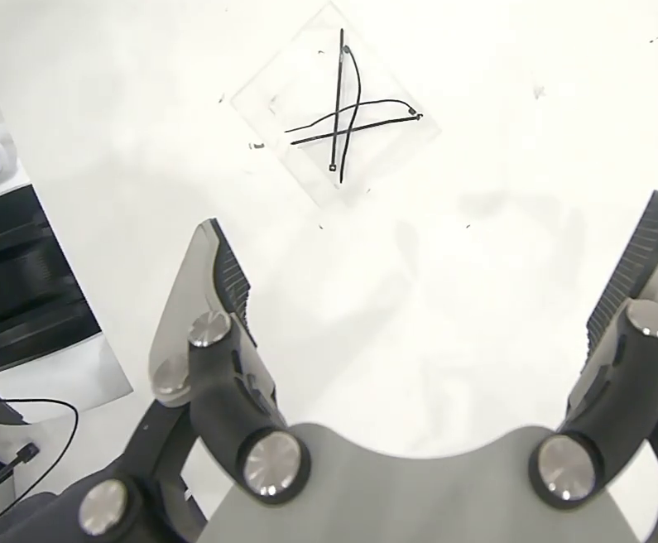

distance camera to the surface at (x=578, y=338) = 27 cm
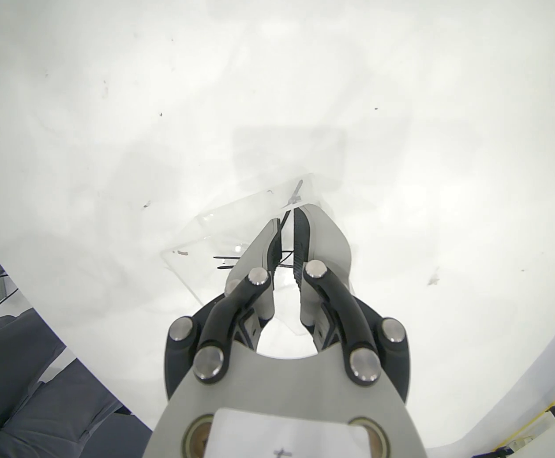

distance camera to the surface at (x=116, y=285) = 19 cm
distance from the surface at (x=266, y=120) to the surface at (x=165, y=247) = 12 cm
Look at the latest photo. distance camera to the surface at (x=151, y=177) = 13 cm
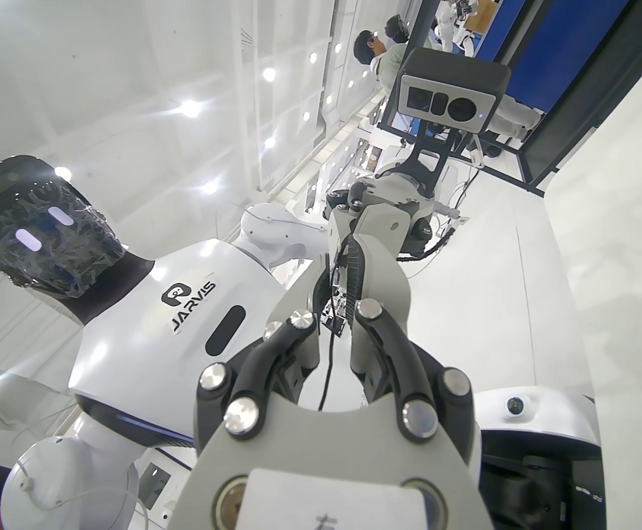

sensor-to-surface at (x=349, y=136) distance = 622 cm
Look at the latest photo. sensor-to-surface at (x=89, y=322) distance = 33 cm
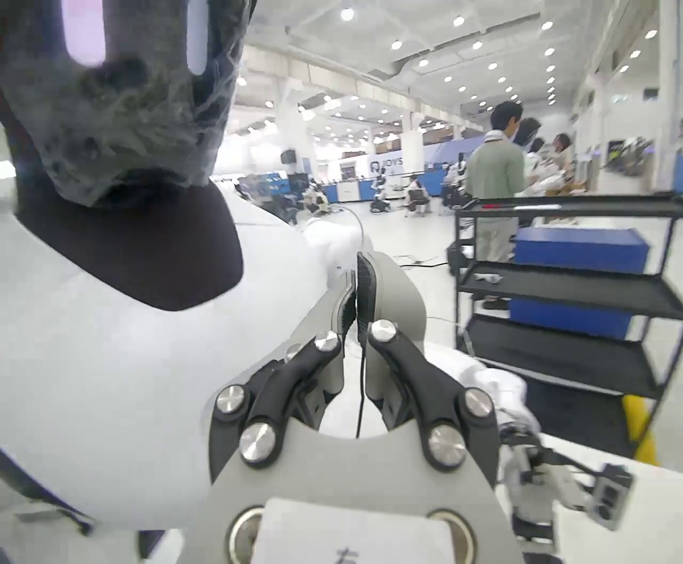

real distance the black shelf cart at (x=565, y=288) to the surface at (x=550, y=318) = 48 cm
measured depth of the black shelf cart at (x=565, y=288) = 108 cm
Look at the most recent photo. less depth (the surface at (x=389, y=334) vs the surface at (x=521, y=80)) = the surface at (x=389, y=334)
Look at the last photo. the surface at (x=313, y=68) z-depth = 486 cm
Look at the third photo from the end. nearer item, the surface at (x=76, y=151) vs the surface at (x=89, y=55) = the surface at (x=89, y=55)
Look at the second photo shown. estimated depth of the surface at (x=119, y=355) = 25 cm
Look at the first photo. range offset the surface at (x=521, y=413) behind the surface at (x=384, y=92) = 5 cm
